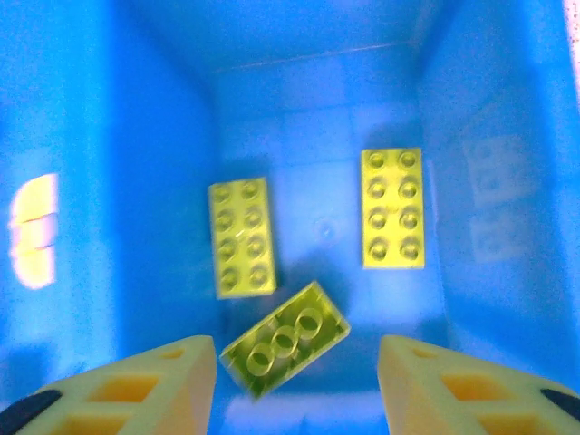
Of the surface at <79, 325> and the surface at <294, 48>, the shallower in depth is the surface at <79, 325>.
Seen from the camera, the surface at <325, 268> lies further off than the surface at <98, 268> by about 9.8 cm.
The distance from the camera to the surface at <483, 52> is 13.1 cm.
In camera coordinates, the surface at <305, 275> has a depth of 20.9 cm.
The camera's distance to the surface at <255, 347> comes out to 18.7 cm.
